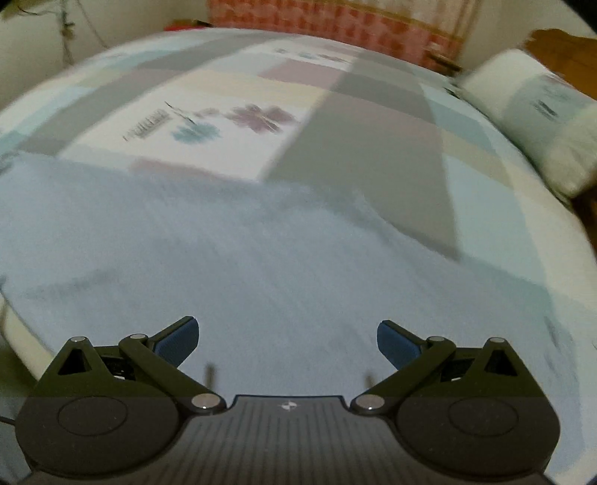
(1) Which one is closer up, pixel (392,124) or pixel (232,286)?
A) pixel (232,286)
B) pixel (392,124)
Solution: A) pixel (232,286)
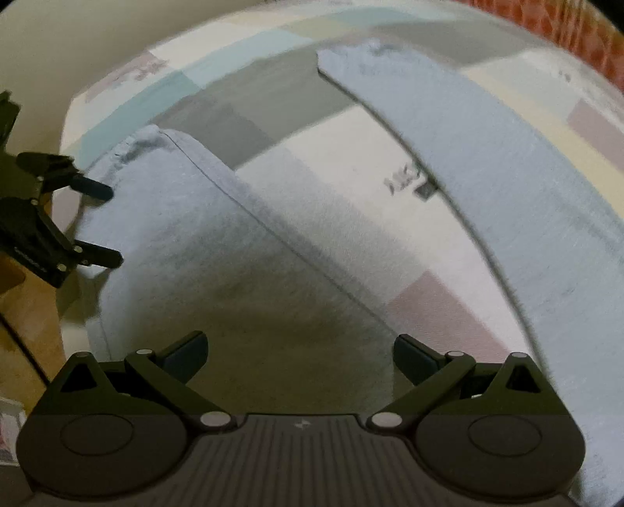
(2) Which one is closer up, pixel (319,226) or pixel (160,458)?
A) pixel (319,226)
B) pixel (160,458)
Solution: B) pixel (160,458)
